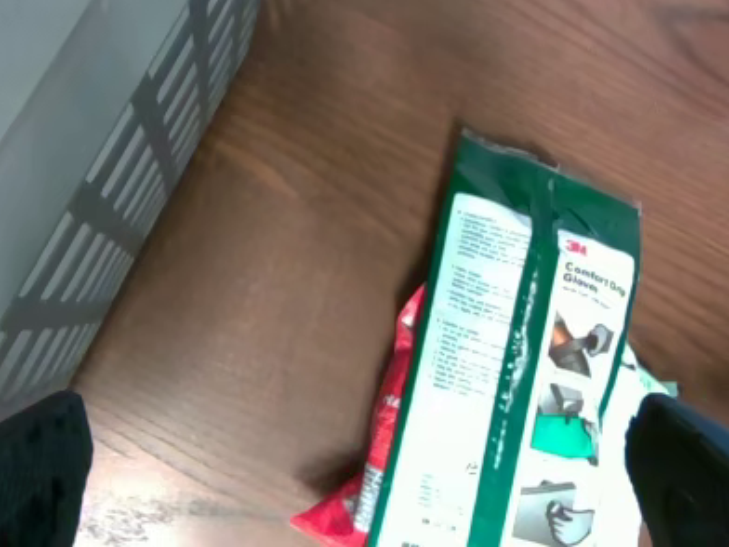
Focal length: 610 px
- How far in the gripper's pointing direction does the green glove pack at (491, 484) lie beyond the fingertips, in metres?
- approx. 0.159 metres
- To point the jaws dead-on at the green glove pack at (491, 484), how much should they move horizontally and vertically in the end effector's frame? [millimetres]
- 76 millimetres right, 206 millimetres down
